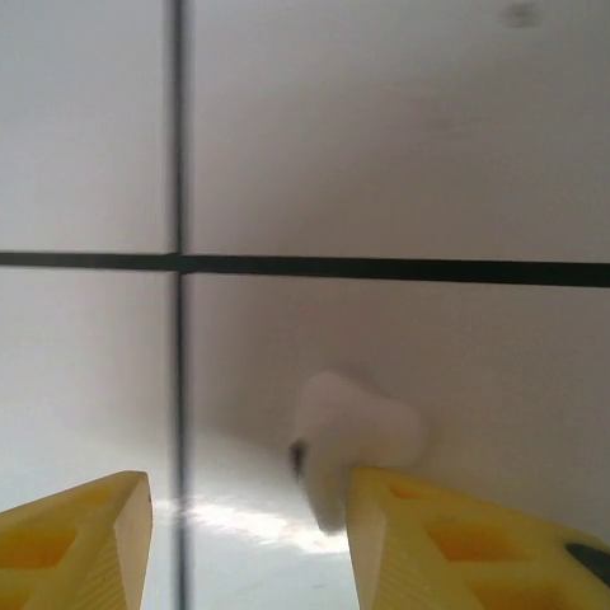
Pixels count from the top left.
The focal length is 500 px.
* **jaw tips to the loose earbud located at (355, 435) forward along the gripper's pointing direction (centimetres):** 1
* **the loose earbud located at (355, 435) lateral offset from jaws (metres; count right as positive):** +0.02
